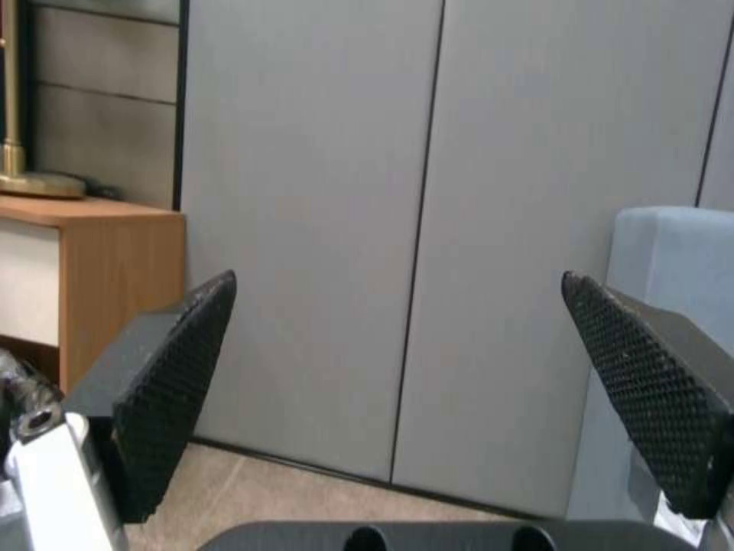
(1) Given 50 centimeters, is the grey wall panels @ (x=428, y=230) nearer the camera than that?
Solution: No
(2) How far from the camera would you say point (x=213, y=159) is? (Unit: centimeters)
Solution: 86 centimeters
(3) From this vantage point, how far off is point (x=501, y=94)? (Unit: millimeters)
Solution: 745 millimeters
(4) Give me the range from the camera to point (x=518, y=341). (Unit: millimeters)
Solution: 825 millimeters
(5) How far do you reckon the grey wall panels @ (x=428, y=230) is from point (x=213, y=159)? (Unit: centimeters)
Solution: 50 centimeters
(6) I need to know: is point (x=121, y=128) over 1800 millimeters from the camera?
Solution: No
